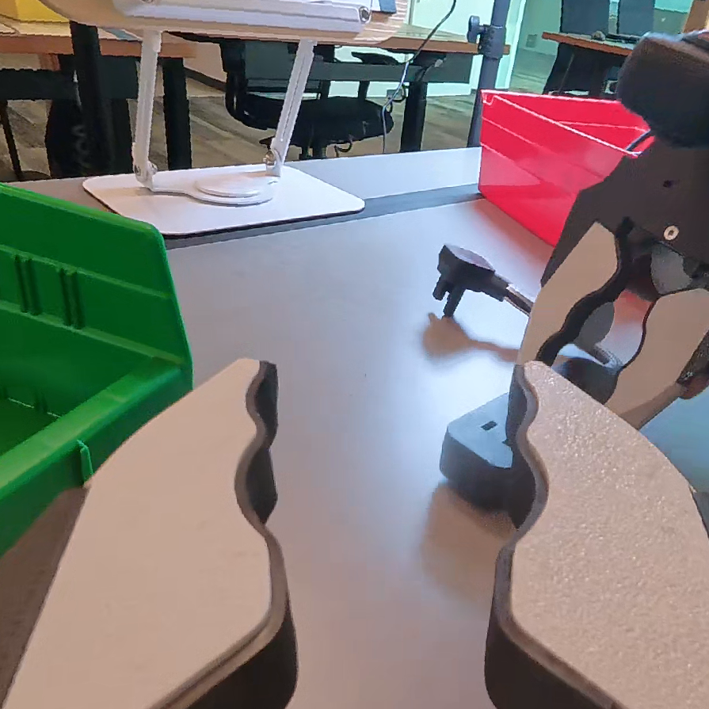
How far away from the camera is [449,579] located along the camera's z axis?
0.791ft

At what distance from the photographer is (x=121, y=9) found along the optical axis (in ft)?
1.546

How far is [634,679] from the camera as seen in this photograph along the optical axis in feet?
0.202

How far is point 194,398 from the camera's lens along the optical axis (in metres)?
0.113

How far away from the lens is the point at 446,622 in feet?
0.731

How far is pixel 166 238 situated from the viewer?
52.7 centimetres

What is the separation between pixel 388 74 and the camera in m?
2.194
